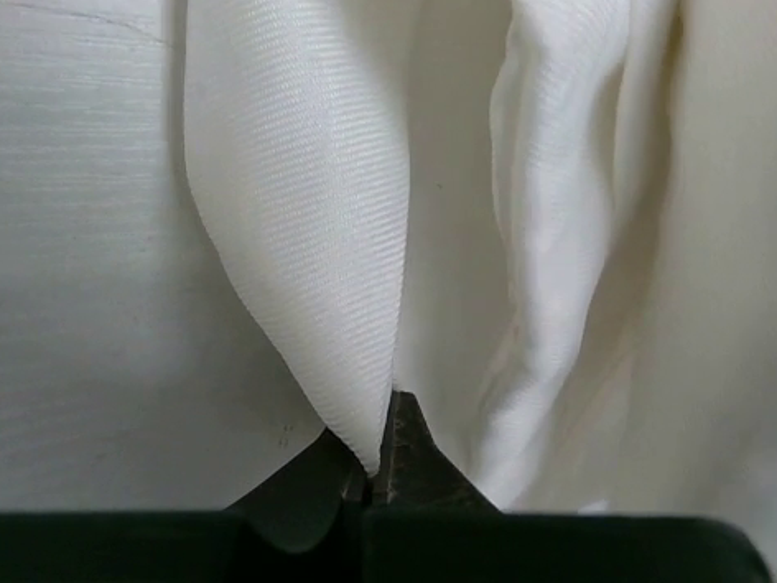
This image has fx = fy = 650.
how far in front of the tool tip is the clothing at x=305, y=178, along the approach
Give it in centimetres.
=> 0.7 centimetres.
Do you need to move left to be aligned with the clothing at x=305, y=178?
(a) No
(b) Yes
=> b
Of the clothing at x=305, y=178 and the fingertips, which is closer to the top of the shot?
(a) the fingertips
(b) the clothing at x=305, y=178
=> b
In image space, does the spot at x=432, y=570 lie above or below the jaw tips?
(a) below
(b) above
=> a
